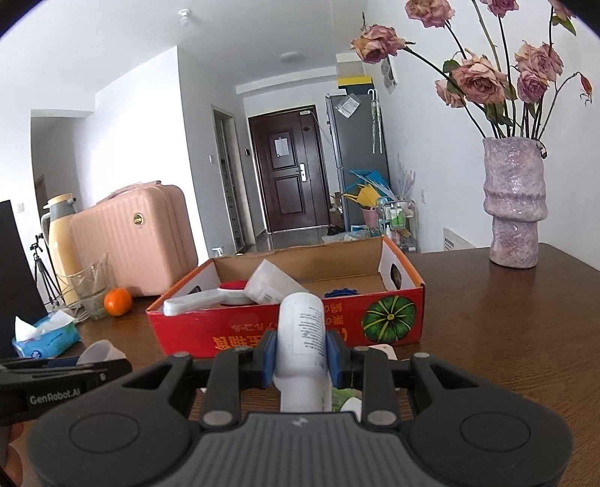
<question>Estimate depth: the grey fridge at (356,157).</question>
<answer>The distance between the lens and the grey fridge at (356,157) is 275.8 centimeters.</answer>
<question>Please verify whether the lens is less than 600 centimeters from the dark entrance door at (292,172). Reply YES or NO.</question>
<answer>YES</answer>
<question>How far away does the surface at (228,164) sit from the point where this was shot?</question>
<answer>The surface at (228,164) sits 375.4 centimeters from the camera.</answer>
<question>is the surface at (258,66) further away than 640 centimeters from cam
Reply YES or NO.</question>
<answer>NO</answer>
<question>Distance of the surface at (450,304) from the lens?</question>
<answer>The distance between the lens and the surface at (450,304) is 35.1 centimeters.</answer>
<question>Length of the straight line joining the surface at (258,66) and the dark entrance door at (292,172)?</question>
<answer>The straight-line distance between the surface at (258,66) and the dark entrance door at (292,172) is 189.7 centimeters.</answer>
